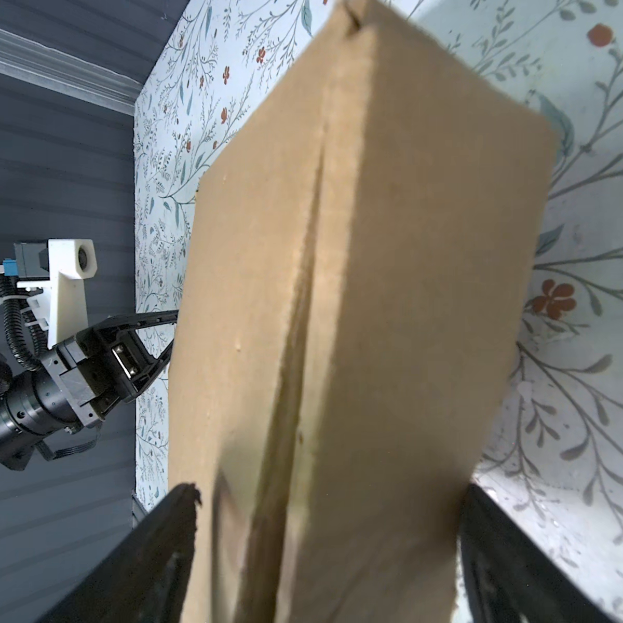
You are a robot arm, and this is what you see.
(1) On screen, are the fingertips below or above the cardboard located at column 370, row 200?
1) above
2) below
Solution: 2
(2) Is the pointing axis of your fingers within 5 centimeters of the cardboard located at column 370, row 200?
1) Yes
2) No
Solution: 2
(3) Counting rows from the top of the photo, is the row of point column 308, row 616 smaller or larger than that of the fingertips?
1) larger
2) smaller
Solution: 1
